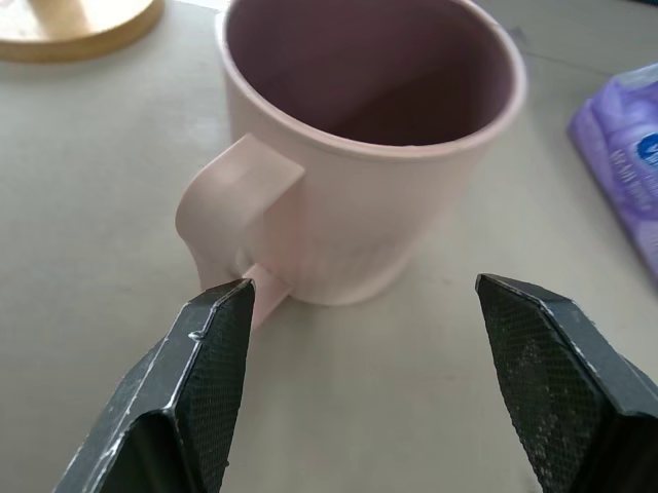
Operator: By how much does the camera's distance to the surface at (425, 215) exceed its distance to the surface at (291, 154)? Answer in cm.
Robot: 2.0 cm
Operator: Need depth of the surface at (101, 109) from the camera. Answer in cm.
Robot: 19.7 cm
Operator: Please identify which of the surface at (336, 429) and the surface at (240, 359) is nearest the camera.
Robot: the surface at (240, 359)
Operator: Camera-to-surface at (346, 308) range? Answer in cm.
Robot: 15.9 cm
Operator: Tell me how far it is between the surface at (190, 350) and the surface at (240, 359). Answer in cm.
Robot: 2.4 cm
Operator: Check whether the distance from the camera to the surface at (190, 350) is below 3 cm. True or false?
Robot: false
